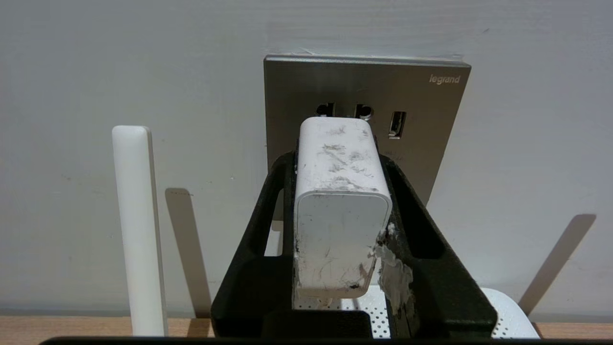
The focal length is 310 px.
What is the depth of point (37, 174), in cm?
16.1
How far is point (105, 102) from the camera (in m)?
0.14
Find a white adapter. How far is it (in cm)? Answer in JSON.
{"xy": [343, 200], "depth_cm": 9.0}
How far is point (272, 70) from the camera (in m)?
0.12
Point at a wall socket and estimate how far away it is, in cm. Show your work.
Pixel: (399, 92)
Edge pixels: (265, 91), (449, 134)
Apparent size = sqrt((449 - 265)^2 + (134 - 91)^2) = 189 px
True size: about 8.4 cm
Distance = focal length * true size / apparent size = 310 * 8.4 / 189 = 13.8 cm
